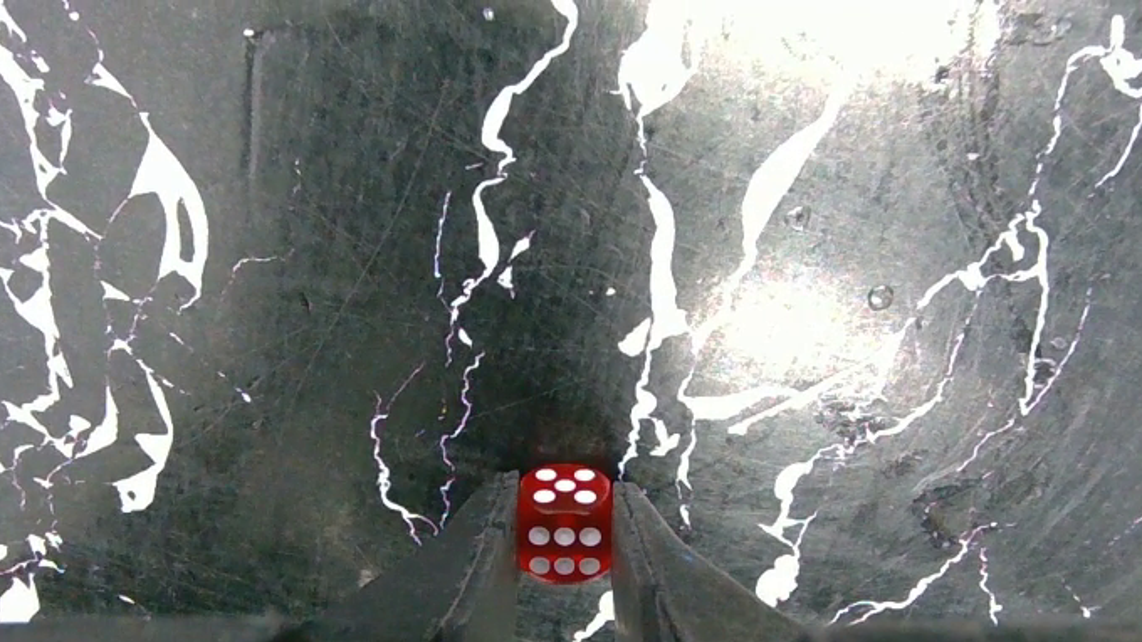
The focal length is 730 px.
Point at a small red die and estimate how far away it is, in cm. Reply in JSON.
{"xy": [565, 491], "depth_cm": 14.3}
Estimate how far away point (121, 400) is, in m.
0.142
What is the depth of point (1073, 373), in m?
0.139
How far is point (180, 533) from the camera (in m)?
0.155
